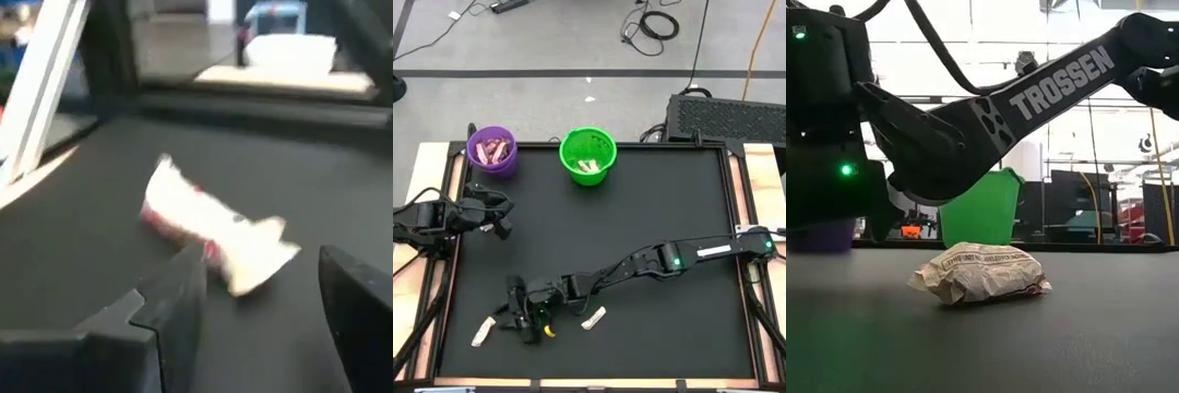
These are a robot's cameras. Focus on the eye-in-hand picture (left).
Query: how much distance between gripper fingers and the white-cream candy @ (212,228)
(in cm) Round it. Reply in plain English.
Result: 3 cm in a straight line.
